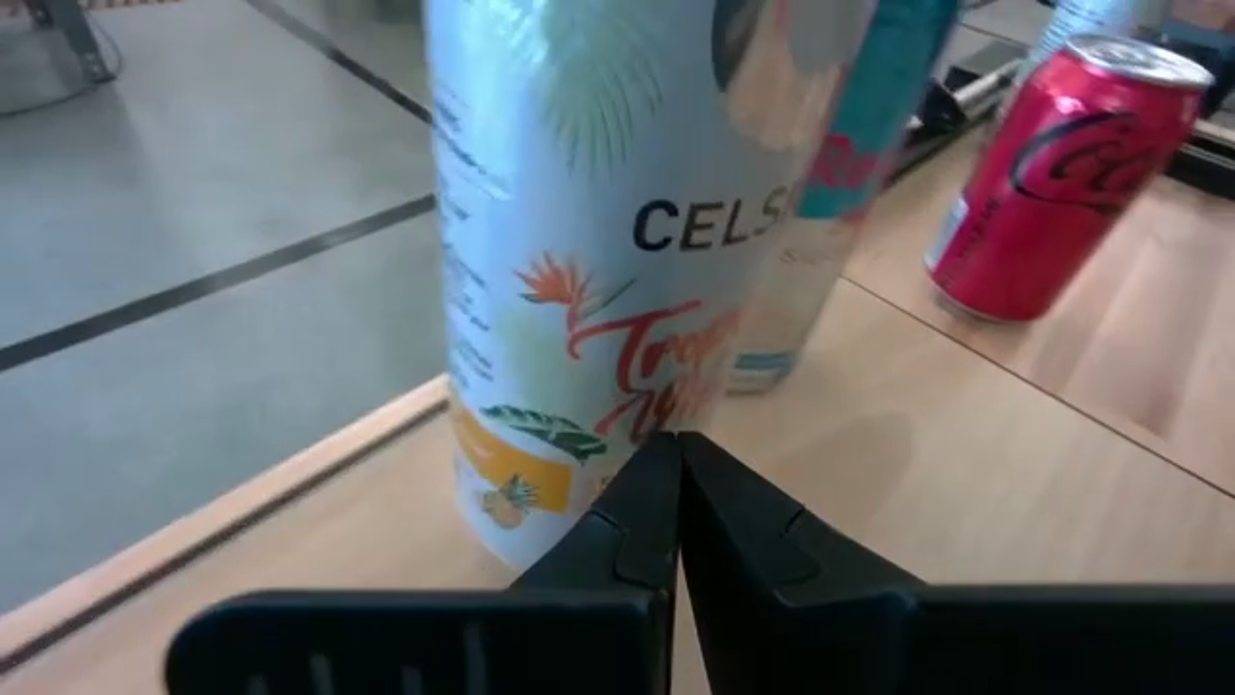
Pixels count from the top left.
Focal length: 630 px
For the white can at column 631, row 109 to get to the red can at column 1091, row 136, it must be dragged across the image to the right.
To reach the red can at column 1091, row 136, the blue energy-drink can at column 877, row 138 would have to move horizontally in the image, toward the right.
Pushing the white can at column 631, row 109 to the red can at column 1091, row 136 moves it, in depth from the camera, farther
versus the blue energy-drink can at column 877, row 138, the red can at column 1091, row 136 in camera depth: farther
